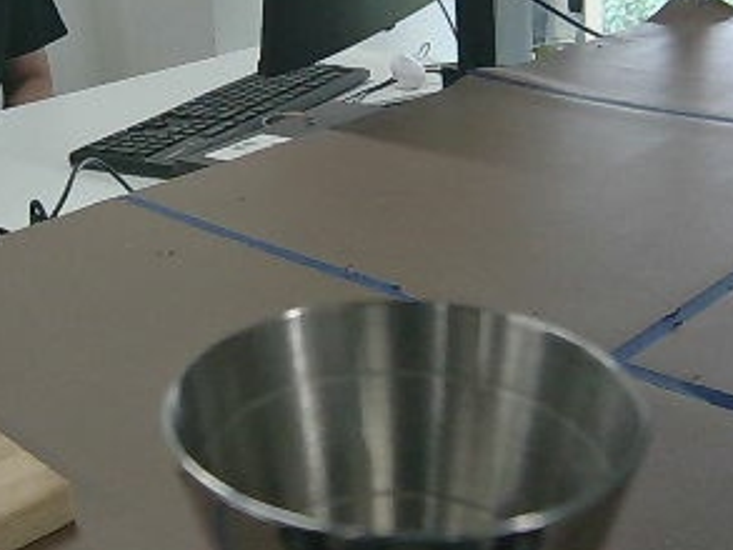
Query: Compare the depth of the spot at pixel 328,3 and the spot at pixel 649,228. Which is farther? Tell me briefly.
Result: The spot at pixel 328,3 is farther.
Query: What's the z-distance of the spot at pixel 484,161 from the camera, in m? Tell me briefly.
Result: Close to 0.858 metres.
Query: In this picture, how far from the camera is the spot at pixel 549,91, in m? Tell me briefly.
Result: About 1.032 metres.
